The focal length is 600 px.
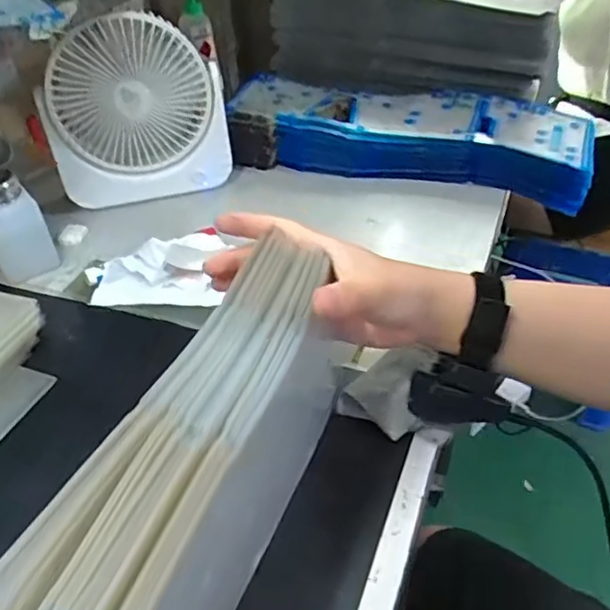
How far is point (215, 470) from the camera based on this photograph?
283 mm

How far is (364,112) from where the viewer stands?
30.18 inches

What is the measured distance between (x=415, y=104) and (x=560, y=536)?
3.344ft

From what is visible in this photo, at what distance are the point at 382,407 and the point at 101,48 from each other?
0.452 metres

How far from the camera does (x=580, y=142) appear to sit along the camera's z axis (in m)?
0.727

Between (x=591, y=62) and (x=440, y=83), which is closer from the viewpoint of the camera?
(x=440, y=83)

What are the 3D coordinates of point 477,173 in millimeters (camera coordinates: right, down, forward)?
(209, -159, 722)

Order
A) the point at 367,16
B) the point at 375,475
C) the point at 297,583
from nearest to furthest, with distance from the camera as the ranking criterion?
the point at 297,583 < the point at 375,475 < the point at 367,16

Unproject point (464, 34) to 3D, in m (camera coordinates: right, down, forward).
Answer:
(0.199, -0.337, 0.743)

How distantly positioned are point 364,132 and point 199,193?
0.217 meters

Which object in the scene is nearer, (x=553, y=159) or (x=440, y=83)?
(x=553, y=159)

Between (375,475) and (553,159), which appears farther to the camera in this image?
(553,159)

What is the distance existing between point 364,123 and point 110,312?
39.2cm

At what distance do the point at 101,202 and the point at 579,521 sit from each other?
118.2 centimetres

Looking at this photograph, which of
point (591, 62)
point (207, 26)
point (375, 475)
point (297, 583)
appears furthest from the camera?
point (591, 62)

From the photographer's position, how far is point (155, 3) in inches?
43.15

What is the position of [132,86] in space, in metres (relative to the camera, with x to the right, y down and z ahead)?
(-0.183, -0.232, 0.639)

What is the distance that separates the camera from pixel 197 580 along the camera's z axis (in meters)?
0.270

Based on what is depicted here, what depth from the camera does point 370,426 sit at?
1.469 ft

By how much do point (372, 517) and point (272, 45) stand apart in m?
0.725

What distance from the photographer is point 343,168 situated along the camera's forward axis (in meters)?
0.754

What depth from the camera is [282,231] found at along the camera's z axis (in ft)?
1.361

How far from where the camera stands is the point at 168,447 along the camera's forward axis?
28.6 centimetres
